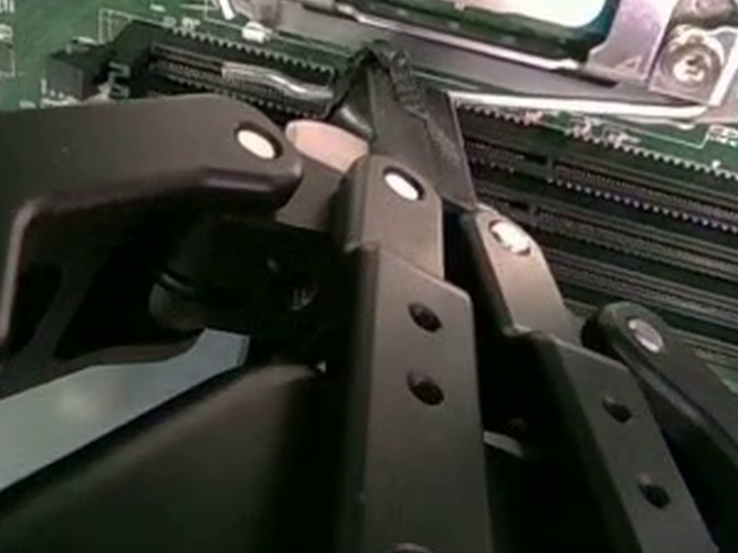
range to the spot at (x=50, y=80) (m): 0.161
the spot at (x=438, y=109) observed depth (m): 0.150
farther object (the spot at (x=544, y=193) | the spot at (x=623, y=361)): spot at (x=544, y=193)
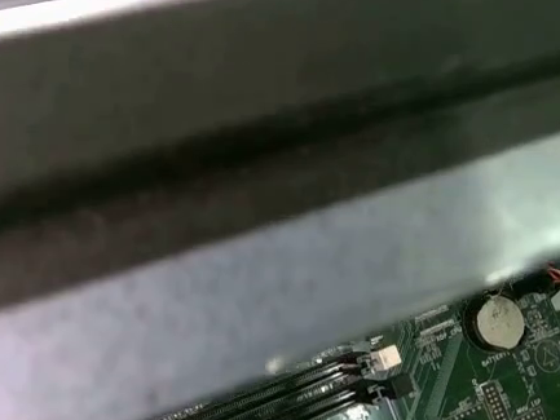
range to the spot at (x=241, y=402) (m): 0.164
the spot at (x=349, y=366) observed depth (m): 0.175
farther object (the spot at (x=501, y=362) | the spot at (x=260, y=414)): spot at (x=501, y=362)
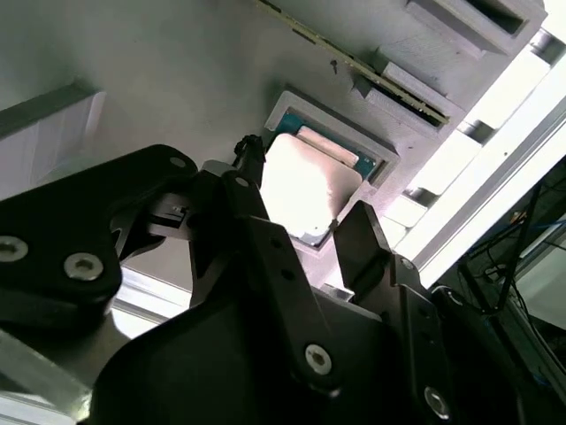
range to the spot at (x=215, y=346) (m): 0.068
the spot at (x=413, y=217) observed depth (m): 0.187
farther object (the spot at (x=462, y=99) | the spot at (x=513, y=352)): spot at (x=513, y=352)
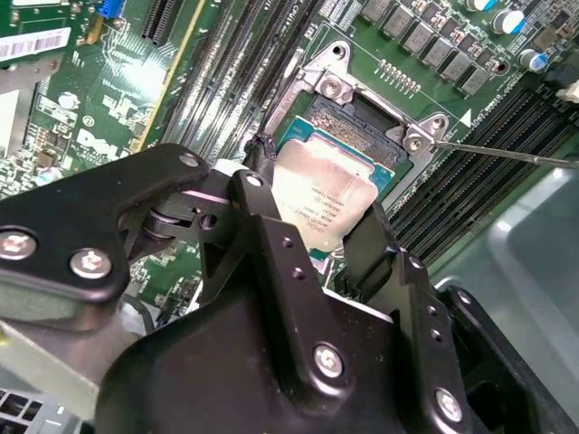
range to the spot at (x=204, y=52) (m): 0.149
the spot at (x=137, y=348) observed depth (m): 0.060
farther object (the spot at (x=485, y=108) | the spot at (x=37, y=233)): spot at (x=485, y=108)
